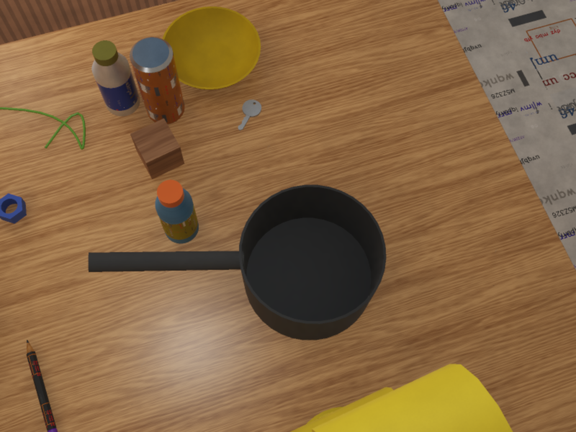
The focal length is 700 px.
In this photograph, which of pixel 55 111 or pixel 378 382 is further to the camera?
pixel 55 111

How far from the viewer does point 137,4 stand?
4.365ft

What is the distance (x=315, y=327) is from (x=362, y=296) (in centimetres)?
11.3

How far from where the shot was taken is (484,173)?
3.126 feet

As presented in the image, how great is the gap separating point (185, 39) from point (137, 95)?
0.118 m

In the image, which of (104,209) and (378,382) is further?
(104,209)

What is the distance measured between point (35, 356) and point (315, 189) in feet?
1.282

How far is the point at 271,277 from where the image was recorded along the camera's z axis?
0.885 metres

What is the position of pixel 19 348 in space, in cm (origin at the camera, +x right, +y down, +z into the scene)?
(-32.7, 16.1, 84.8)

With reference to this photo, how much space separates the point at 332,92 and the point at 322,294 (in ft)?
0.987

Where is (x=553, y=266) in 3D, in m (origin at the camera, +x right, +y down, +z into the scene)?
(0.343, 0.065, 0.903)

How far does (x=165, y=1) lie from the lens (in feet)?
4.417

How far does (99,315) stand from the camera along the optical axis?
866mm

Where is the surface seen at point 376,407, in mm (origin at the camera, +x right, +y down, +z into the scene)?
(55, 119, 435)

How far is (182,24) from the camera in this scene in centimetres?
100.5

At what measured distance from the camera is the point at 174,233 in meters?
0.871

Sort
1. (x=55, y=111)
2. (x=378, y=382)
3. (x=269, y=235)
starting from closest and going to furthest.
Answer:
(x=378, y=382)
(x=269, y=235)
(x=55, y=111)

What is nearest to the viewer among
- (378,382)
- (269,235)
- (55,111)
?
(378,382)

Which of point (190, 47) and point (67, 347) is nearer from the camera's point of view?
point (67, 347)

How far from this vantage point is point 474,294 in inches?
34.89

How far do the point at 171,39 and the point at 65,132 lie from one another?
0.650 feet

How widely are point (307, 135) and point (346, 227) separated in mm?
151

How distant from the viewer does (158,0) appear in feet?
4.390
